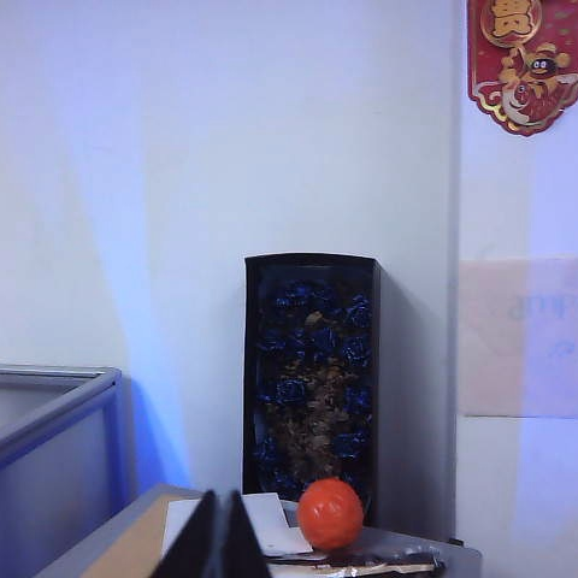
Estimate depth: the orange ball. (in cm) Approximately 61.3 centimetres.
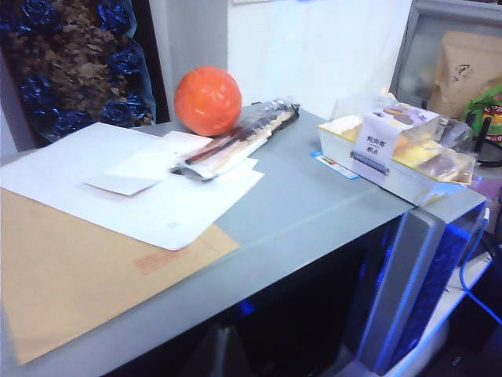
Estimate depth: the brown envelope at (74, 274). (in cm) Approximately 23.0 centimetres.
